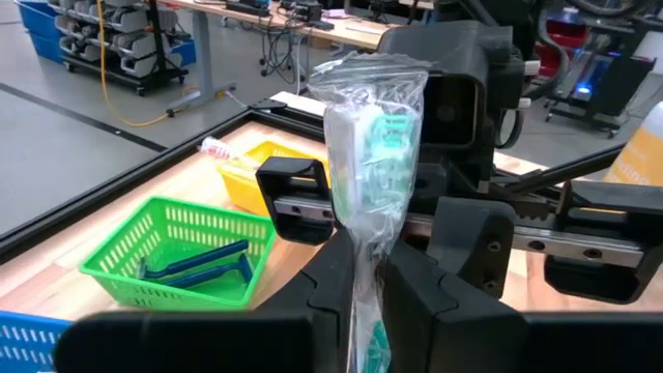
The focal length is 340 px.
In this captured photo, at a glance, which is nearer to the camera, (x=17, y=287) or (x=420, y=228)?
(x=420, y=228)

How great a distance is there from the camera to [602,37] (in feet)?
10.42

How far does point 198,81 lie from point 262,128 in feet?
9.24

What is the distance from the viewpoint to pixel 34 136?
2.08m

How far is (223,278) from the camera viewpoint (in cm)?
36.0

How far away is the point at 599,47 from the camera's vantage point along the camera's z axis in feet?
10.56

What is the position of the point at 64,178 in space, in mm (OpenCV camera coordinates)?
(-1450, -60, 1786)

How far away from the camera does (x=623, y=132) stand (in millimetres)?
3273

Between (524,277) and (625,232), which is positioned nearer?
(625,232)

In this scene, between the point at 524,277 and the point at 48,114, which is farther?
the point at 48,114

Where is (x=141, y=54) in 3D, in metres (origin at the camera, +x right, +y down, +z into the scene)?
(-1.525, -1.071, 2.629)

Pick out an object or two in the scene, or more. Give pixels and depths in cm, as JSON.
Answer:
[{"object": "wrapped toothbrush", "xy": [373, 176], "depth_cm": 9.4}]

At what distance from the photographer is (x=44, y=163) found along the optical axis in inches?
73.85

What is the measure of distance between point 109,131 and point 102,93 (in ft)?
2.26

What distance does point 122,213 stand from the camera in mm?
424

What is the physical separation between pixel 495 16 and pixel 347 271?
0.535 feet

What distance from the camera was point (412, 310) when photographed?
6.8 cm

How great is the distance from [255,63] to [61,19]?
1681 mm
